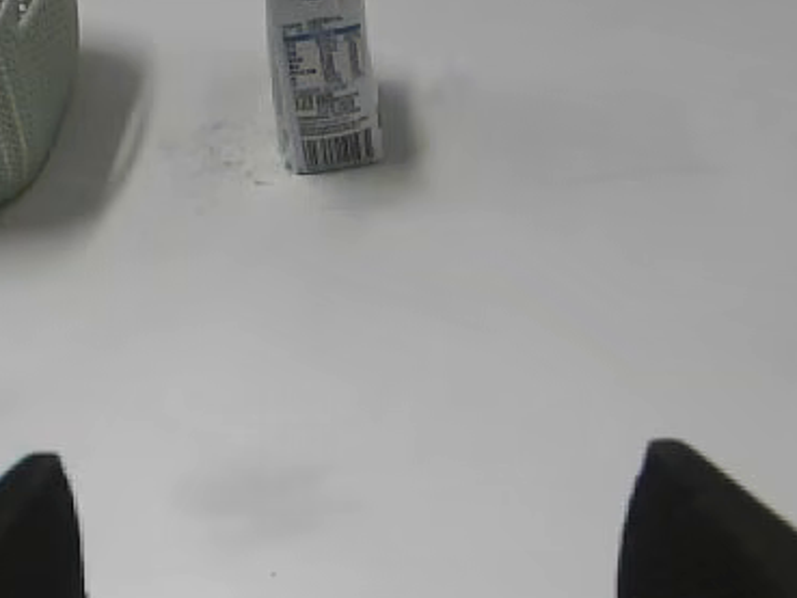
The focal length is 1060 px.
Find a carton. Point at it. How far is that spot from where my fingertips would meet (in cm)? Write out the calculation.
Where the fingertips would meet: at (355, 537), depth ≈ 12.1 cm
Carton: at (318, 24), depth ≈ 41.3 cm
Forward = object depth - fingertip depth = 41.3 - 12.1 = 29.2 cm
Right of the fingertips ≈ -1.7 cm
Down from the fingertips ≈ -13.8 cm
Total distance = sqrt(forward^2 + right^2 + down^2) = sqrt(29.2^2 + (-1.7)^2 + (-13.8)^2) = 32.3 cm
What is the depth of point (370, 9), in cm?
54.6
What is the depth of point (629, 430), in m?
0.37
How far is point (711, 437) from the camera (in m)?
0.37
